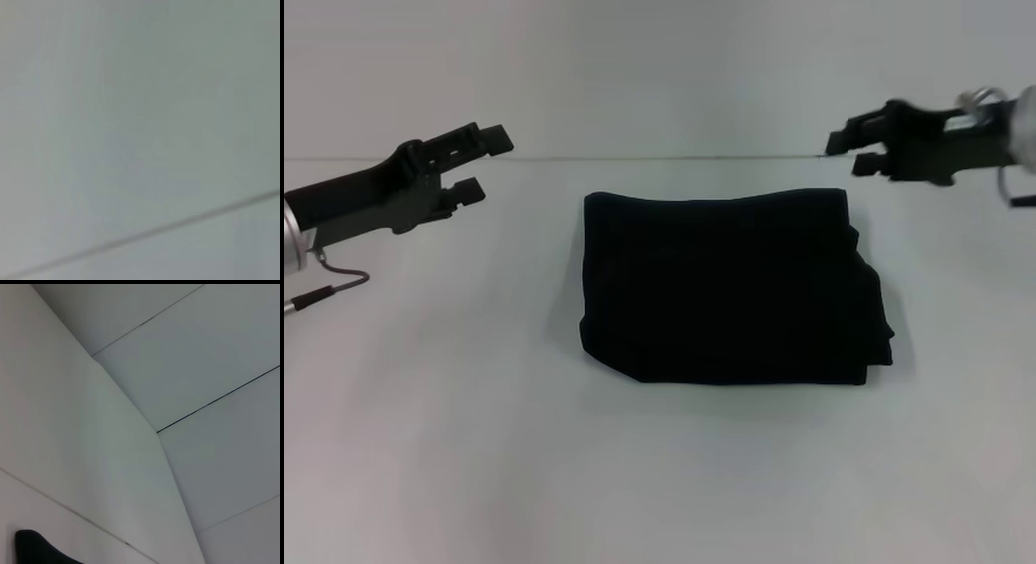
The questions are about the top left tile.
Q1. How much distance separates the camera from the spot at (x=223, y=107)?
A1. 46.2 cm

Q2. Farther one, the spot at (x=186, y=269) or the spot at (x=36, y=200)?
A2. the spot at (x=36, y=200)

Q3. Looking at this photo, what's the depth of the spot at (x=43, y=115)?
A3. 66.2 cm

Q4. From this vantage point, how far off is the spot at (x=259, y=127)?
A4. 42.8 cm

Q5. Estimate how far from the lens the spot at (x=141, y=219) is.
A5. 47.8 cm

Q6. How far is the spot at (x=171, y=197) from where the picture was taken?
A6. 46.3 cm

